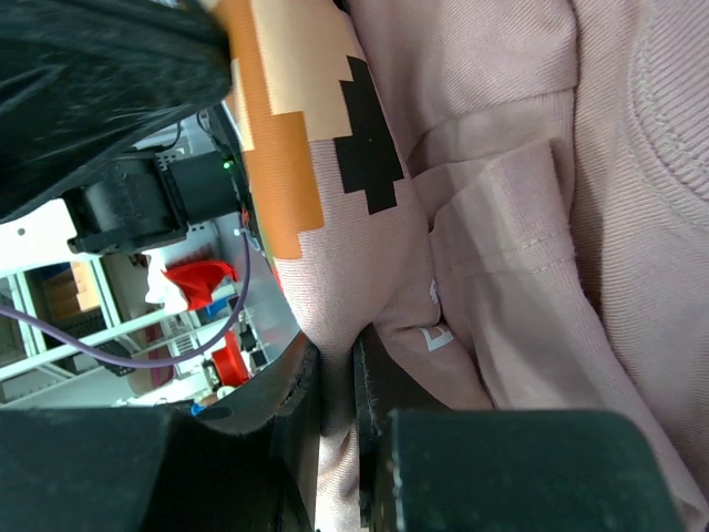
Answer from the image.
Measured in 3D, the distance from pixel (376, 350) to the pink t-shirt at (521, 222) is 4.8 centimetres.
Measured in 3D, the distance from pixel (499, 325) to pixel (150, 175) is 34.6 centimetres.
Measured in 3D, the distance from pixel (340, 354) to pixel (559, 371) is 5.9 centimetres.
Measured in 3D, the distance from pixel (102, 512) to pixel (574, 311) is 10.2 centimetres.
